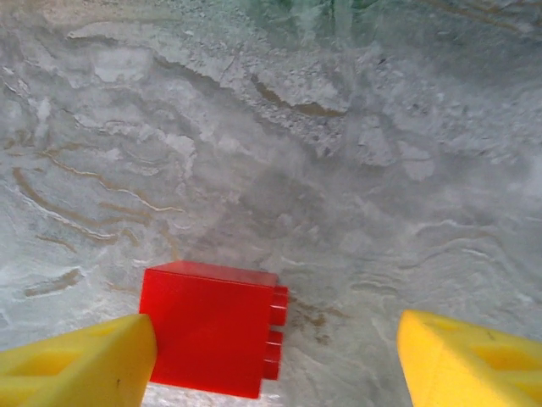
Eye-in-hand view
Q: Would you say the red lego located at 207,326 is less than 3 cm from the gripper's fingertips? (yes/no)
A: Yes.
